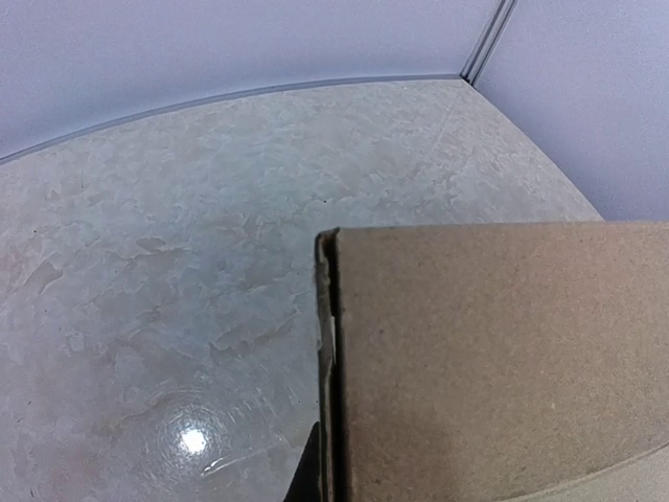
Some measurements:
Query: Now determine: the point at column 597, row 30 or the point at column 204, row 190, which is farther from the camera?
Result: point at column 597, row 30
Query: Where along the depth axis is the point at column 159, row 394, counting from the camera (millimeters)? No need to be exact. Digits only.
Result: 243
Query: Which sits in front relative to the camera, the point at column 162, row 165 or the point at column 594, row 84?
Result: point at column 162, row 165
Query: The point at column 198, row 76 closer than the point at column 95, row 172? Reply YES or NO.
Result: NO.
